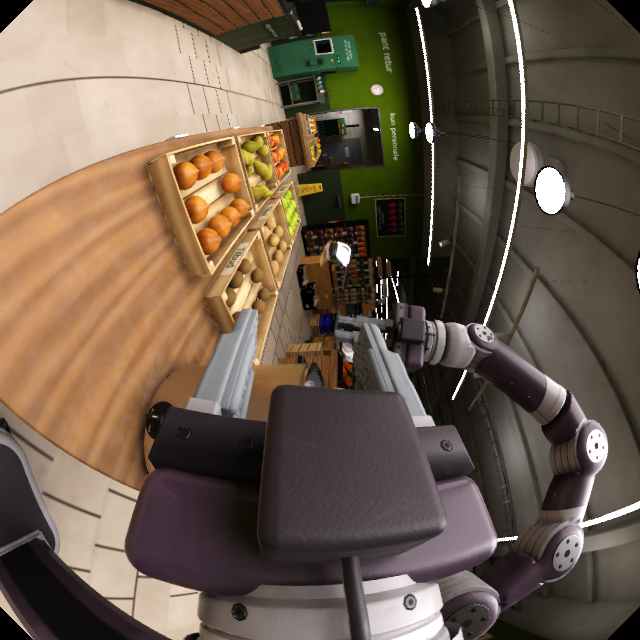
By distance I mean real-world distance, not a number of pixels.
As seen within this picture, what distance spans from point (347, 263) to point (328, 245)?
0.069ft

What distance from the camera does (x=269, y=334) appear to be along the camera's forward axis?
3.319 metres

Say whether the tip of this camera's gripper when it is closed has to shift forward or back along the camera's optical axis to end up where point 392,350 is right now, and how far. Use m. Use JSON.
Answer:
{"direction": "forward", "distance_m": 0.194}

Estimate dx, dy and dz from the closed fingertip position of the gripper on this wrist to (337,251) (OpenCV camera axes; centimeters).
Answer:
(2.1, -6.3, 3.9)

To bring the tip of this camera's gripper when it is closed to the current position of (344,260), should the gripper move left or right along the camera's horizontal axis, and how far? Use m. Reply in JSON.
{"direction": "right", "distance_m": 0.027}

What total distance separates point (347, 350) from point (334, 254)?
0.980 ft

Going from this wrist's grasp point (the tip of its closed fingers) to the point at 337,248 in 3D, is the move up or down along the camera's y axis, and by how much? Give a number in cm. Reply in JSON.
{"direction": "up", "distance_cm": 6.6}

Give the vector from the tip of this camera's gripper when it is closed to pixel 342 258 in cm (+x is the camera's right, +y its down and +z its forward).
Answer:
(2.5, -5.8, 4.0)

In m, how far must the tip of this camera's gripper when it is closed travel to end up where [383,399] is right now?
0.105

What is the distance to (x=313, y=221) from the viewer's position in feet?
22.355

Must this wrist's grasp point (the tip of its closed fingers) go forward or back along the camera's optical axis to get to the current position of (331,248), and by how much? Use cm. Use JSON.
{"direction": "forward", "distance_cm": 4.0}

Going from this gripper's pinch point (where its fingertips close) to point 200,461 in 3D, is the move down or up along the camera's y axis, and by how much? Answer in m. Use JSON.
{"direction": "down", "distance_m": 0.026}

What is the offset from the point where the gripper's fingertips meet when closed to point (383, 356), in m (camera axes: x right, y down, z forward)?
(0.039, 0.009, -0.033)

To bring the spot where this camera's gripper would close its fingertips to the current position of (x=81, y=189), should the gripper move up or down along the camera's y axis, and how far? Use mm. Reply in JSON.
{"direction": "up", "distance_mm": 212}

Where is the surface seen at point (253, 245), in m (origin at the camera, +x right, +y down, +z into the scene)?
(-0.254, -0.284, 0.937)

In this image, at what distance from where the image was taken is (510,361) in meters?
0.313

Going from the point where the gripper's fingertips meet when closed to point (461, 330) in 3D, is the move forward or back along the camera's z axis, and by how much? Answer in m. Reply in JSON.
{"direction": "forward", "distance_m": 0.190}

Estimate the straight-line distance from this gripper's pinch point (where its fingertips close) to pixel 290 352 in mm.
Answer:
3823

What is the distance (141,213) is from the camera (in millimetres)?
392
